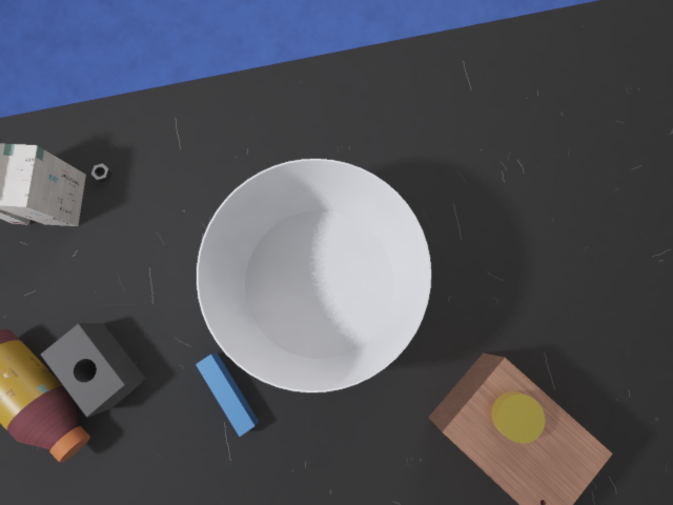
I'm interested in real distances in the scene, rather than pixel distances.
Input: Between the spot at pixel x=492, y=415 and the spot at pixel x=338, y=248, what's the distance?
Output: Around 211 millimetres.
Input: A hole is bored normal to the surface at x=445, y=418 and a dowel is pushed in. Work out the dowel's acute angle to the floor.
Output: Around 0 deg.
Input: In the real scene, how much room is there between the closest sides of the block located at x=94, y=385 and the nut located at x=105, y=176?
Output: Around 151 millimetres.
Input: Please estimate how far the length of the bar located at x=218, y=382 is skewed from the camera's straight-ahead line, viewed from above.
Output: Around 31 deg.
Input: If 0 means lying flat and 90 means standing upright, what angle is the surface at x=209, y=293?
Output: Around 87 deg.
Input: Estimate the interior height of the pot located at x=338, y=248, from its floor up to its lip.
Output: Around 101 millimetres.
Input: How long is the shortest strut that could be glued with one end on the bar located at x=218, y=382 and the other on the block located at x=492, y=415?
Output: Around 167 millimetres.
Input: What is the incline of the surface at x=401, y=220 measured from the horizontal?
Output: Around 86 deg.
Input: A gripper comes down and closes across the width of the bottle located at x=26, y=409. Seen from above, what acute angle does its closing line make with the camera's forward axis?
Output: Around 43 deg.
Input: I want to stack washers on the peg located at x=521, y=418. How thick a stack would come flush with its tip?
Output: Around 15 millimetres.
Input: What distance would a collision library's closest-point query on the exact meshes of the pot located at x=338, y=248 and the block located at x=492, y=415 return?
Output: Around 77 millimetres.
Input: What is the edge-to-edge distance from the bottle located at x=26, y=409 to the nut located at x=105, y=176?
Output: Around 170 millimetres.
